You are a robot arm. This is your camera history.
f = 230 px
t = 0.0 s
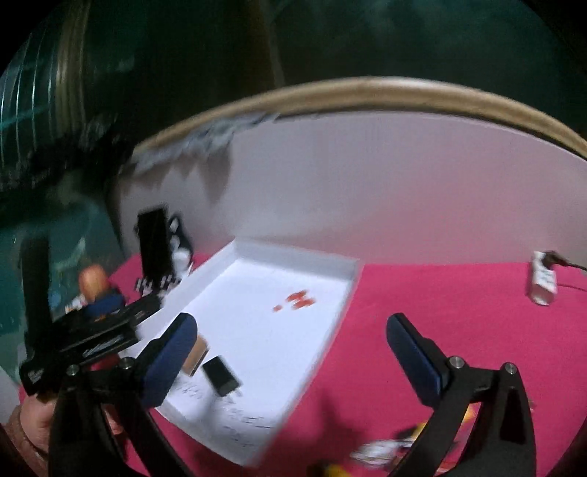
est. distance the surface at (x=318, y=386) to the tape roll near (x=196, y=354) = 14.5cm.
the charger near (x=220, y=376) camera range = 21.0cm.
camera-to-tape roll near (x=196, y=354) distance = 23.0cm.
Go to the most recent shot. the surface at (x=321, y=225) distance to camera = 36.9cm.
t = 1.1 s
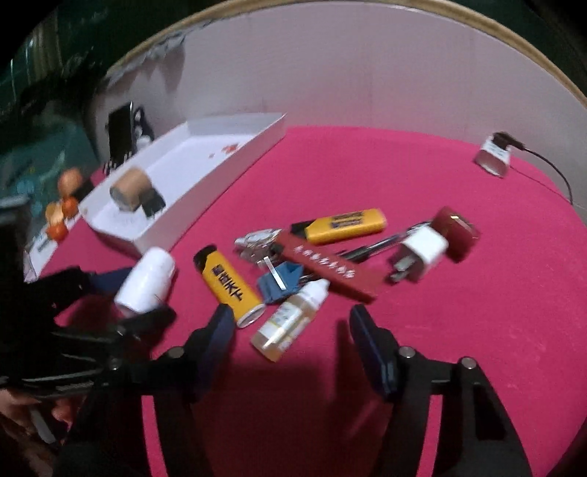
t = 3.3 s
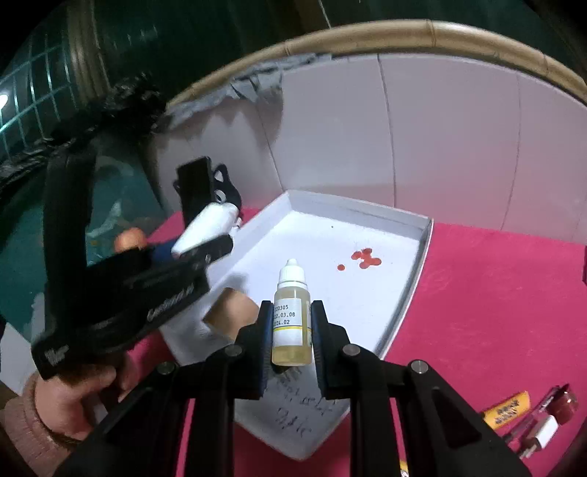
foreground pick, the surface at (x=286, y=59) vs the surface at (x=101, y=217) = The surface at (x=286, y=59).
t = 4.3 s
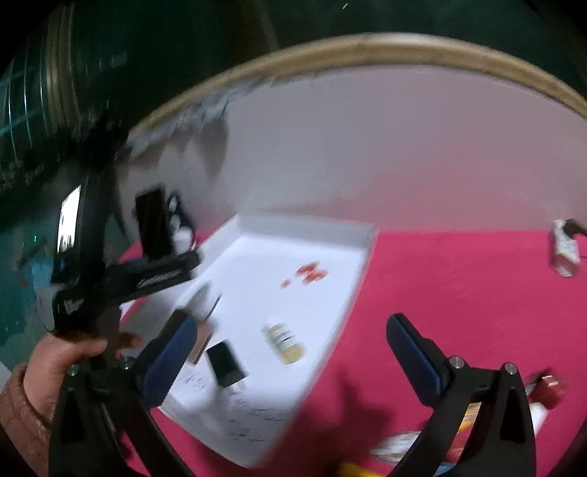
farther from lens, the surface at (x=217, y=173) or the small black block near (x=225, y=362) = The surface at (x=217, y=173).
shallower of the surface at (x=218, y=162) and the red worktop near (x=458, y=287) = The red worktop near (x=458, y=287).
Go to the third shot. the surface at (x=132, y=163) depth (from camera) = 43.3cm.
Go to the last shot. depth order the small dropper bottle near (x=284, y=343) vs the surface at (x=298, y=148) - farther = The surface at (x=298, y=148).
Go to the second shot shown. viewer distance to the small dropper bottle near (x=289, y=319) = 12.5cm.
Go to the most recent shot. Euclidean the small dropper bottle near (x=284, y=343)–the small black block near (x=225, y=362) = 6.5cm.
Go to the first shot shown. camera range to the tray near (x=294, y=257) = 38.1cm.
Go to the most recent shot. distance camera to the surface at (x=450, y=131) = 21.5cm.
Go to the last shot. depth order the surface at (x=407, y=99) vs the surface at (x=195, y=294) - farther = The surface at (x=195, y=294).
